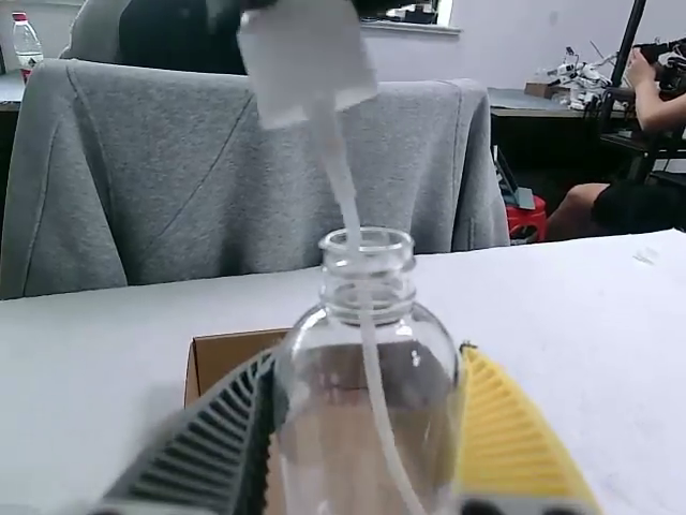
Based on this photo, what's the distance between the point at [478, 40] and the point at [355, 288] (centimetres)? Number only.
278.1
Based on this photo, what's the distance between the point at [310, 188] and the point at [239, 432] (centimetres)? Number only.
46.1
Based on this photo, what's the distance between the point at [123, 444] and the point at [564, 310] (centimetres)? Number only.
41.9
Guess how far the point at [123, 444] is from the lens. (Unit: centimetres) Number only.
32.8
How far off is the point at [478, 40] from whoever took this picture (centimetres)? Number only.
253.8
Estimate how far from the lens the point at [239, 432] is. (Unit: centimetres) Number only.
9.3
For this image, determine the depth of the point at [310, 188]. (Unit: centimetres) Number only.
54.0
